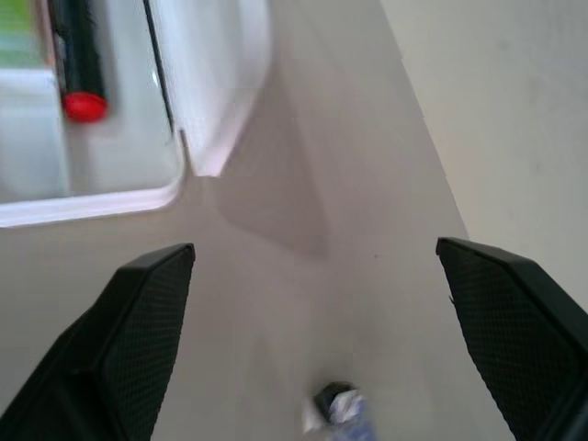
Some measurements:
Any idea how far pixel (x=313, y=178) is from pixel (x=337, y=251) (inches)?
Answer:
It comes to 1.8 in.
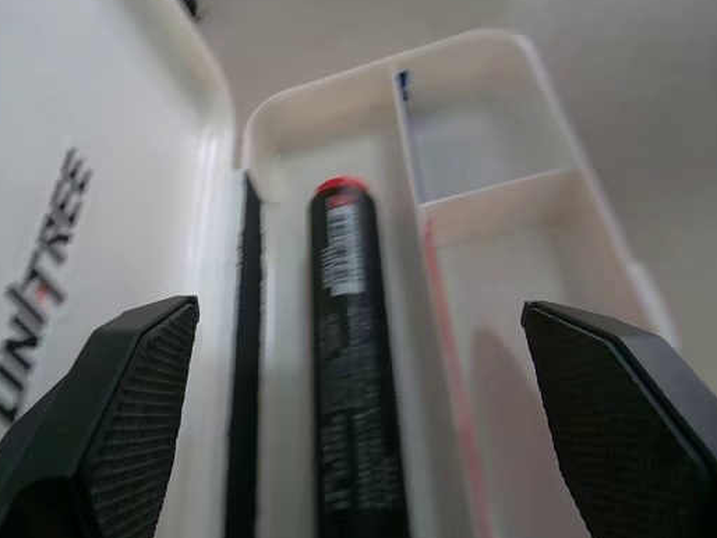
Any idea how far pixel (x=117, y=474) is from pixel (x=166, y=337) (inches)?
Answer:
It comes to 1.1 in.
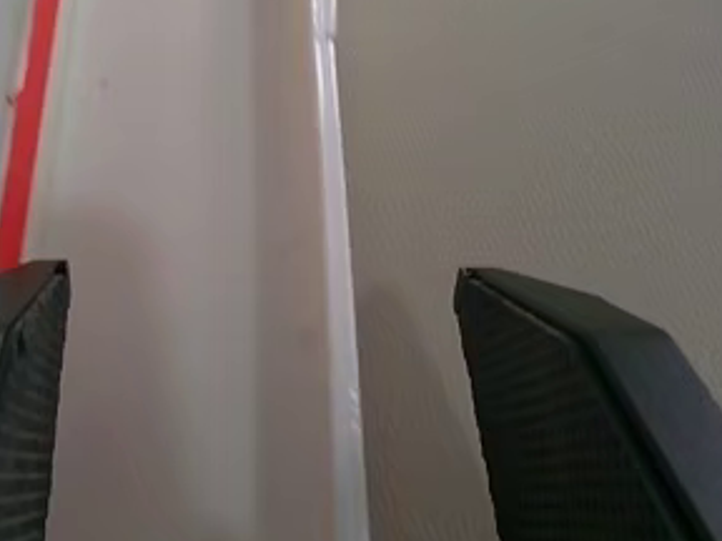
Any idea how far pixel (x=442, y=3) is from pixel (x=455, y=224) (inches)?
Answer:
It comes to 1.6 in.
